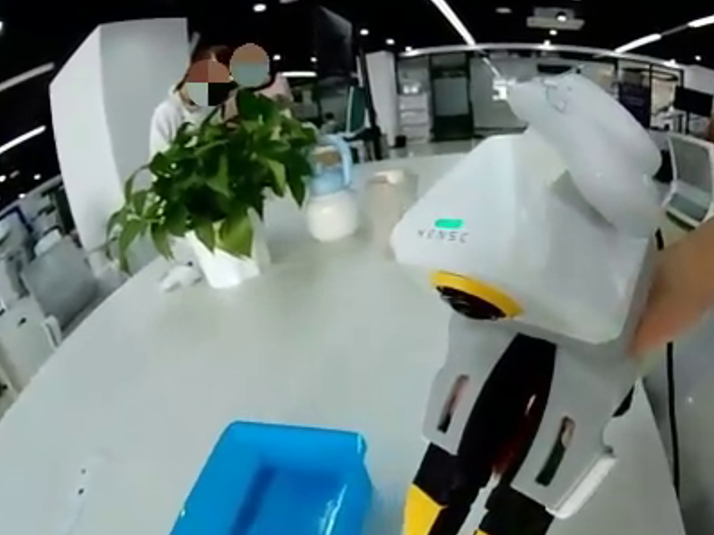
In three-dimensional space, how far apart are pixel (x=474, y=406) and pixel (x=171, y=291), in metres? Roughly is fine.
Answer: 0.79 m
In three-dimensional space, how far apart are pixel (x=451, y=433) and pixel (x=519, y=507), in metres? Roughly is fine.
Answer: 0.04 m
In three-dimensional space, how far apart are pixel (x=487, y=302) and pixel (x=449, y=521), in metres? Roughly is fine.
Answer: 0.10 m
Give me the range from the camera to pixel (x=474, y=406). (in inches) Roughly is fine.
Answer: 6 in
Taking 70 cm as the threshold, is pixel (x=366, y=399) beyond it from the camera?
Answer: no
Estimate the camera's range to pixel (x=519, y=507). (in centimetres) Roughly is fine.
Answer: 11 cm
